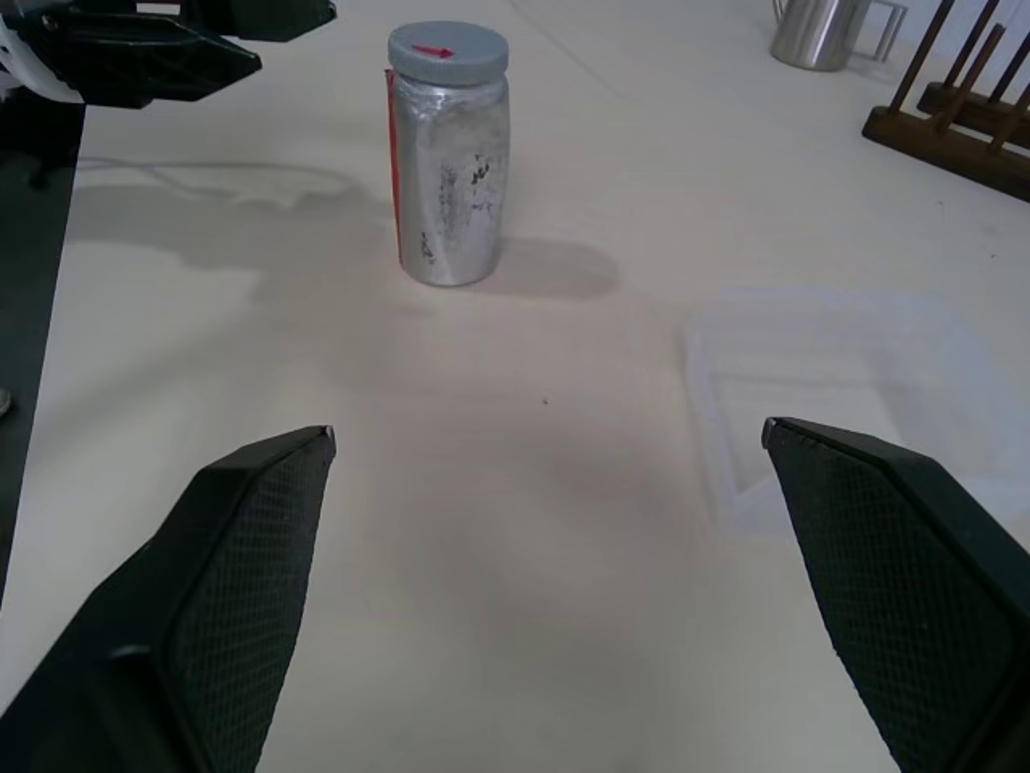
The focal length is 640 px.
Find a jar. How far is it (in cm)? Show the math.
Position in the image: (446, 163)
Edges: (391, 153), (509, 153)
Span in the image = 509 − 391 = 118 px
Actual span ≈ 5.1 cm
Depth = focal length × actual span ÷ span in the image = 640 × 5.1 ÷ 118 = 27.7 cm
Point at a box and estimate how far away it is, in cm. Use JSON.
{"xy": [869, 396], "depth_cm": 27.7}
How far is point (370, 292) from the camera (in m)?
0.309
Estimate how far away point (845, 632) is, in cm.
8.0
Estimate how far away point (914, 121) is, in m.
0.462
